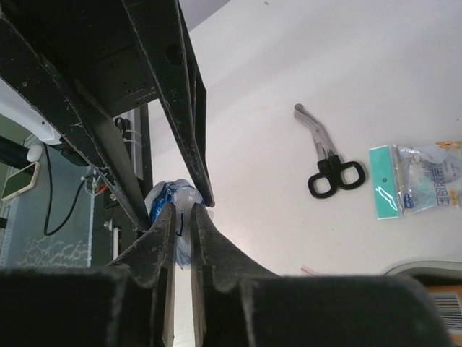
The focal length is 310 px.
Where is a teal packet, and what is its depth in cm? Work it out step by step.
Pixel: (429, 176)
Edge pixels: (429, 144), (435, 206)
Span in pixels = √((435 - 429)² + (206 - 144)²) = 62 px
Real span ≈ 6.0 cm
Distance = focal length × real span / span in pixels = 310 × 6.0 / 62 = 30.0 cm
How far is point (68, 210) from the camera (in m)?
0.688
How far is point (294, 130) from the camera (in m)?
0.422
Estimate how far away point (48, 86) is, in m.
0.132
